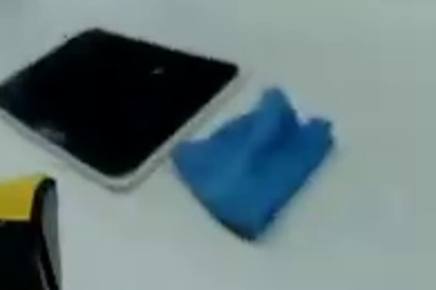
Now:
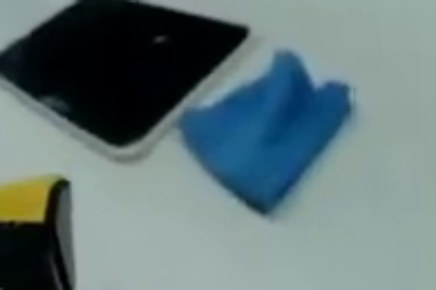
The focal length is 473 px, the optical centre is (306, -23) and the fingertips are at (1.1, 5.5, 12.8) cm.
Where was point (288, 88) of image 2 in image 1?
[276, 123]
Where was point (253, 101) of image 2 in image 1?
[242, 134]
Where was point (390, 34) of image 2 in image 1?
[376, 69]
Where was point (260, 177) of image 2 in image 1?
[248, 206]
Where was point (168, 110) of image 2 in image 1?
[162, 142]
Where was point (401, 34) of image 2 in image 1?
[386, 69]
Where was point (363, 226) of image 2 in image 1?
[345, 254]
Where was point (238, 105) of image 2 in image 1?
[228, 138]
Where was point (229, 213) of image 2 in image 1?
[216, 240]
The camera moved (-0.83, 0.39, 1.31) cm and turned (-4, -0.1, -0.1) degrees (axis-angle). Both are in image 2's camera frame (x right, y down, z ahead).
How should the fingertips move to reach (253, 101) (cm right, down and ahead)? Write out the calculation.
Same point in image 1: (242, 134)
Lens distortion: small
Corrected for the turn = (242, 134) rotated by (4, 0.1, 0.1) degrees = (244, 98)
Parallax in x = 244 - 253 = -9 px, too small to triangulate
Depth by eye ≈ 30.1 cm
Right of the camera ≈ -3.4 cm
Down from the camera ≈ 8.1 cm
From the fingertips = (right, down, depth) - fingertips = (-3.4, 8.1, 30.1) - (1.1, 5.5, 12.8) = (-4.5, 2.6, 17.3) cm
Between the fingers? no
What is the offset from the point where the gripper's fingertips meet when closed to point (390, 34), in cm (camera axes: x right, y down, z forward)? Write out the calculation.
Same point in image 1: (376, 69)
Lens distortion: too large to triangulate
Depth by eye ≈ 37.7 cm
Right of the camera = (x - centre x) × depth / focal length = (390 - 306) × 37.7 / 473 = 6.7 cm
Down from the camera = (y - centre y) × depth / focal length = (34 - (-23)) × 37.7 / 473 = 4.5 cm
From the fingertips = (right, down, depth) - fingertips = (6.7, 4.5, 37.7) - (1.1, 5.5, 12.8) = (5.6, -1.0, 24.9) cm
Between the fingers? no
